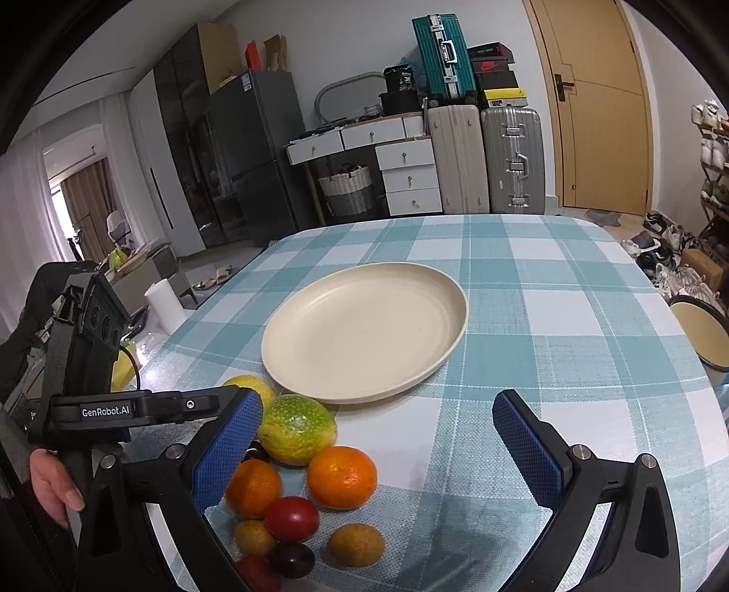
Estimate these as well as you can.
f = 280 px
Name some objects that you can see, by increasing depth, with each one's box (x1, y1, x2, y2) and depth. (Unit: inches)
1. brown kiwi fruit: [326, 523, 385, 567]; 4.1 in
2. red tomato: [264, 496, 319, 542]; 4.6 in
3. dark purple fruit: [241, 440, 270, 463]; 6.7 in
4. beige round plate: [262, 262, 467, 403]; 10.8 in
5. white paper roll: [144, 279, 188, 335]; 20.6 in
6. silver suitcase: [481, 107, 545, 214]; 46.9 in
7. silver suitcase: [427, 105, 490, 214]; 51.0 in
8. dark gray refrigerator: [207, 70, 319, 246]; 59.2 in

